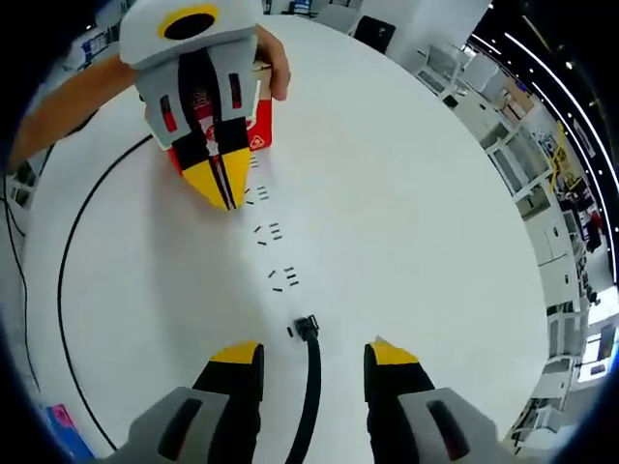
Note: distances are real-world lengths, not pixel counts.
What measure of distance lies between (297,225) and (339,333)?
0.102 meters

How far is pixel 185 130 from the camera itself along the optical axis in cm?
10.1

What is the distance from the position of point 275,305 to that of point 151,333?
0.391ft

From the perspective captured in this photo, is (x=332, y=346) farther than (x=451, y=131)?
No

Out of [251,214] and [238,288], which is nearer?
[238,288]

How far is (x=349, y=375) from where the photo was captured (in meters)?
0.147

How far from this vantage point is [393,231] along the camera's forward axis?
20.2 cm

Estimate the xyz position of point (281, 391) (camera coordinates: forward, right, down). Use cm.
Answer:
(13.3, -2.4, 12.0)

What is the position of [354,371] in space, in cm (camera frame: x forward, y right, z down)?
(14.9, 3.6, 11.0)

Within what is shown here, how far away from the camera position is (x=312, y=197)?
19.7 centimetres

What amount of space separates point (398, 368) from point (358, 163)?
0.217 meters

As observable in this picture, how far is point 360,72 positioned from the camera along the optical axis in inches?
13.88

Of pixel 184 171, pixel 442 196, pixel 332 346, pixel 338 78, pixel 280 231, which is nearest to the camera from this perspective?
pixel 184 171

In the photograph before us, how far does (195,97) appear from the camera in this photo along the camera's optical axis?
9.8cm

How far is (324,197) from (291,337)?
13.4cm

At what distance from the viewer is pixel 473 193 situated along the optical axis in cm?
26.8

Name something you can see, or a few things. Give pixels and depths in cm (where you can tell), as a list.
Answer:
- red box (259,134): 18.5 cm
- strip (289,269): 17.0 cm
- cable (309,396)
- plug (307,326): 15.3 cm

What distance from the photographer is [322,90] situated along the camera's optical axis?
0.917 ft
